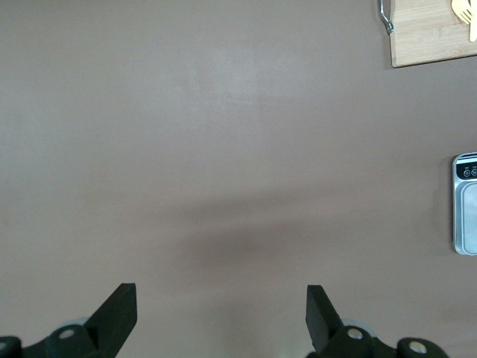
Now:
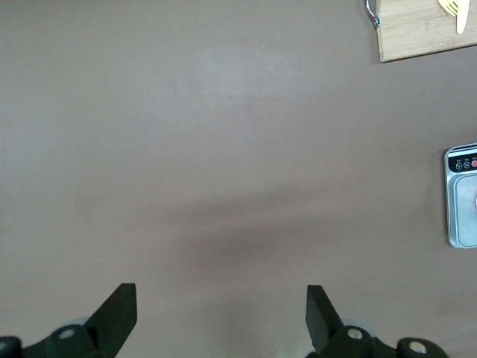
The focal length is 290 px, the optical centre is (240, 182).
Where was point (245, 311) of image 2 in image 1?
[248, 311]
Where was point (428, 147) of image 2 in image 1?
[437, 153]
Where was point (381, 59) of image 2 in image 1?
[394, 64]
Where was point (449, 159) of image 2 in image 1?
[457, 166]
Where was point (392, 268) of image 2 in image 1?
[396, 273]
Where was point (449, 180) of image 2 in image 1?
[456, 186]
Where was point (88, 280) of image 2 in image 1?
[92, 275]
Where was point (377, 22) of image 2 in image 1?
[391, 27]
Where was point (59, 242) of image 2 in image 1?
[65, 237]
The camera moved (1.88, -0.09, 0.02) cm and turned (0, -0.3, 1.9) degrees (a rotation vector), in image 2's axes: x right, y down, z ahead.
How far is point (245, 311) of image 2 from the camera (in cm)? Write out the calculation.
Same point in image 1: (248, 311)
Lens distortion: small
Corrected for the turn = (248, 311) rotated by (0, 0.3, -1.9) degrees = (254, 311)
Shift in x = 254 - 245 = 9 px, too small to triangulate
Depth by eye ≈ 61.5 cm
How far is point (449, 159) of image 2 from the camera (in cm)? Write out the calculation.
Same point in image 1: (457, 166)
Lens distortion: small
Corrected for the turn = (457, 166) rotated by (0, 0.3, -1.9) degrees = (459, 159)
Shift in x = 459 - 449 = 10 px
Pixels from centre = 459 - 240 = 219 px
Depth = (focal length · move right - pixels from centre · move ahead) / shift = (290 · 1.88 - 219 · 0.02) / 10 = (545.2 - 4.38) / 10 = 540.82 / 10 = 54.1 cm
